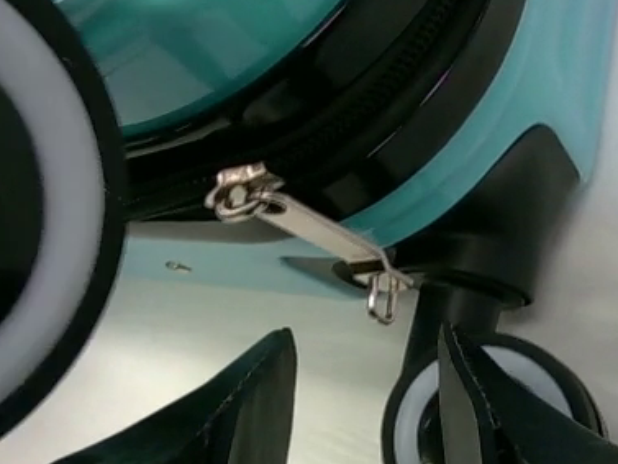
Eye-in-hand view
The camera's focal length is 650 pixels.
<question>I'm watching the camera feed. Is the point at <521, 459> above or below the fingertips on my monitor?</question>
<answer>The point at <521, 459> appears below the fingertips in the picture.</answer>
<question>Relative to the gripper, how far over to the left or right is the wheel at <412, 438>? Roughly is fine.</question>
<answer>Looks like 1 cm right.</answer>
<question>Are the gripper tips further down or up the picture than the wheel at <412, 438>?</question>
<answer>The gripper tips are further up in the picture.</answer>
